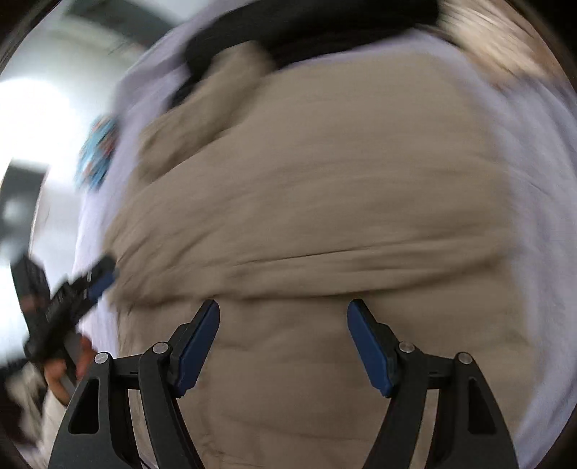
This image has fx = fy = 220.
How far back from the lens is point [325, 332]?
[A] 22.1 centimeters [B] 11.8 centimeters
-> [B]
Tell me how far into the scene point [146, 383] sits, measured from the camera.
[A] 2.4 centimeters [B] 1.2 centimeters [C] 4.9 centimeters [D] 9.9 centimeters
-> [C]
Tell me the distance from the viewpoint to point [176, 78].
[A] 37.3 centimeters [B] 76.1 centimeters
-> [A]
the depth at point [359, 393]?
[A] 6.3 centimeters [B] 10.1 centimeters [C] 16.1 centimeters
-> [B]
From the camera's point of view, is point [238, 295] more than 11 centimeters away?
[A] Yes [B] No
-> [A]
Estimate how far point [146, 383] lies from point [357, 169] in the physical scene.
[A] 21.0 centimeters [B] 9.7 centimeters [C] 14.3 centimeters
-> [C]
